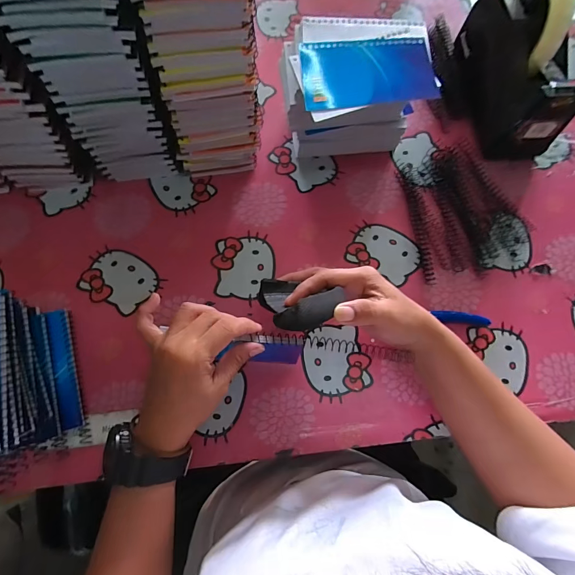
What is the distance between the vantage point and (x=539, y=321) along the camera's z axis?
411 mm

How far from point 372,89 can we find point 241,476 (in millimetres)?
448

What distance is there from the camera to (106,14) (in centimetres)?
26.4

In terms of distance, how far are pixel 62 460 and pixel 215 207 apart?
327 millimetres

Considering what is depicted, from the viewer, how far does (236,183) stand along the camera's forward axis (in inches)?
17.46

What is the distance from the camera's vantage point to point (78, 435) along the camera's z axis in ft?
1.066

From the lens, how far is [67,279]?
0.385 meters

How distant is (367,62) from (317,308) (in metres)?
0.271

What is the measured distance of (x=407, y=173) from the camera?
0.459 m

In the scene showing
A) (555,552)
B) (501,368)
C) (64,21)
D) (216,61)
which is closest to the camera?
(555,552)

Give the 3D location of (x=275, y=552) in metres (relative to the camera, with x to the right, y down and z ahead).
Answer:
(-0.008, 0.170, 0.202)

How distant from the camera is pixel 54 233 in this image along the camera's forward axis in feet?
1.328

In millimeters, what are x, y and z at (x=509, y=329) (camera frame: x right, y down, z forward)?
(255, 51, 405)

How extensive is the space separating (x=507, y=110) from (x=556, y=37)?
74 mm

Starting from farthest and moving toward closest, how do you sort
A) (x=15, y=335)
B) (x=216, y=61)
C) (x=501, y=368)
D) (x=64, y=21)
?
(x=501, y=368)
(x=216, y=61)
(x=15, y=335)
(x=64, y=21)

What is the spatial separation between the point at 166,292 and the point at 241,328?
15.1 centimetres

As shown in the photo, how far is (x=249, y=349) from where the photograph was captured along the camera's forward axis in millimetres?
292

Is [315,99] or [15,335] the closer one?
[15,335]

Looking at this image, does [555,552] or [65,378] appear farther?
[65,378]

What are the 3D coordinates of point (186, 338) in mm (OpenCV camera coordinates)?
(-82, 43, 266)

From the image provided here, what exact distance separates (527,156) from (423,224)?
179mm

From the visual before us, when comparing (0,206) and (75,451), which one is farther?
(0,206)

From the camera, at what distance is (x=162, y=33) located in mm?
292
